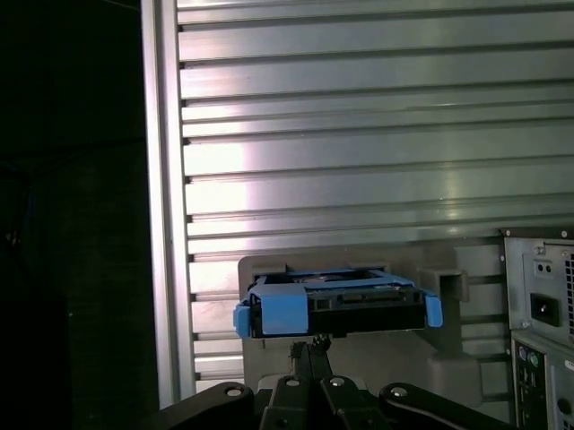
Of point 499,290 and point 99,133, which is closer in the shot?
point 499,290

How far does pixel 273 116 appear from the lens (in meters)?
0.36

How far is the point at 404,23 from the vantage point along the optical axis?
1.189ft

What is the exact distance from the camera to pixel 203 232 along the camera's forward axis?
35.9cm

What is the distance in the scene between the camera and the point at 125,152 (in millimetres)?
1159

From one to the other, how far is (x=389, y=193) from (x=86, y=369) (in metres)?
1.21

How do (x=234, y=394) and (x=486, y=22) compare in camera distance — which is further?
(x=486, y=22)

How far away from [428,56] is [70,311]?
1.26 m

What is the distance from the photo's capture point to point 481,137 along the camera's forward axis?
361 millimetres

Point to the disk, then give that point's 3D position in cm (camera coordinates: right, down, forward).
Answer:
[336, 305], at (2.8, 4.9, 20.4)

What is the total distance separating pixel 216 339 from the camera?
0.35m

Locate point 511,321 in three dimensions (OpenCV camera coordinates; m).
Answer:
(0.221, 0.101, 0.346)

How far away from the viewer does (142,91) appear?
116.0 centimetres

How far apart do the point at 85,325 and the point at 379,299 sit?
1223 millimetres

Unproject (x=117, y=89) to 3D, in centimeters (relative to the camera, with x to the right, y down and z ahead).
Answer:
(-56.0, -43.0, 116.4)

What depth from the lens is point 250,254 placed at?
1.175ft

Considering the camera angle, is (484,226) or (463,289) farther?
(484,226)

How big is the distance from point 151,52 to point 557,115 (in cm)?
42.4
